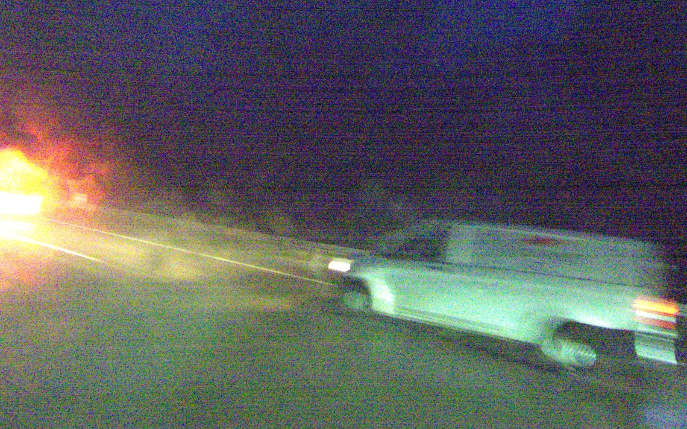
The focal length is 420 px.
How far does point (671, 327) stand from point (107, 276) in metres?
8.94

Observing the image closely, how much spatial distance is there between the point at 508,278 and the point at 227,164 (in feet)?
141

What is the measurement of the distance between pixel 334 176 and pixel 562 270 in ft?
90.6

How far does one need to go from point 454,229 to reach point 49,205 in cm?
1748

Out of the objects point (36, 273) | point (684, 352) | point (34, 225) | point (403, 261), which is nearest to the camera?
point (684, 352)

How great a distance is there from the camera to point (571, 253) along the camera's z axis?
5.39 meters

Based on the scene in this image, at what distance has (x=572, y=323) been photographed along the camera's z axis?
5.19 m

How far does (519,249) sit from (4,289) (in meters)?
7.37

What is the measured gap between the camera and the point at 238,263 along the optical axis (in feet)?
42.7

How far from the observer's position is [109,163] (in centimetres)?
5064

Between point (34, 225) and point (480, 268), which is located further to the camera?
point (34, 225)

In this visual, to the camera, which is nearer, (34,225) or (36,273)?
(36,273)

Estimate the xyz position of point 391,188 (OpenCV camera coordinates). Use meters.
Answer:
(2.46, -1.25, 21.31)

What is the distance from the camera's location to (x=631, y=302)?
4893 mm

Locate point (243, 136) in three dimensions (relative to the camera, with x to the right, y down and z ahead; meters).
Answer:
(-10.53, -7.91, 45.67)

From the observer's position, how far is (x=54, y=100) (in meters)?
46.3

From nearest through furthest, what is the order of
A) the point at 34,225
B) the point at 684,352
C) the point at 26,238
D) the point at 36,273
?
the point at 684,352
the point at 36,273
the point at 26,238
the point at 34,225

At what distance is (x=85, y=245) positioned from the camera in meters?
12.7

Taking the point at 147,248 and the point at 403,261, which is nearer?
the point at 403,261

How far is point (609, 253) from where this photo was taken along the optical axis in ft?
16.9

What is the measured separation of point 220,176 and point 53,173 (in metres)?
18.1

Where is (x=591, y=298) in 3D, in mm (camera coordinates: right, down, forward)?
(3134, 1018, 5111)

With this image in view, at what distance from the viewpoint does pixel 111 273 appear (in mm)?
8545
